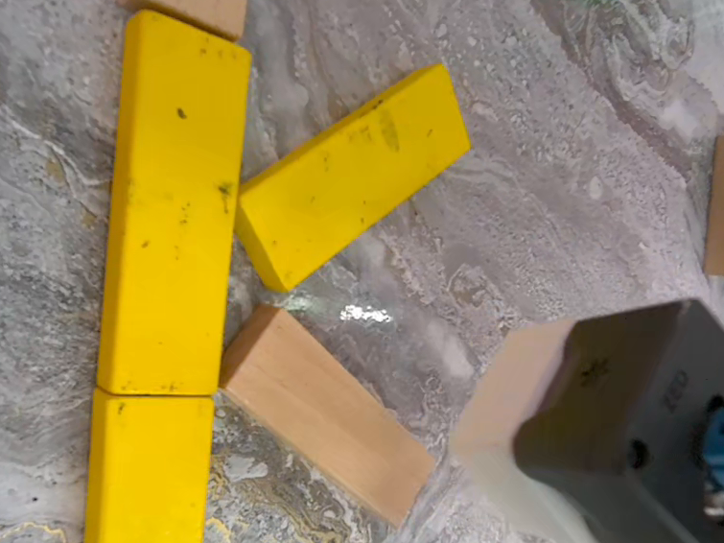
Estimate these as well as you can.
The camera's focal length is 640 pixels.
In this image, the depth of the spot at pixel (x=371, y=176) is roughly 215 mm.
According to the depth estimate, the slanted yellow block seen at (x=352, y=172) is 210 mm from the camera.
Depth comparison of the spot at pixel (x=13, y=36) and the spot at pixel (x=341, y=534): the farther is the spot at pixel (x=341, y=534).
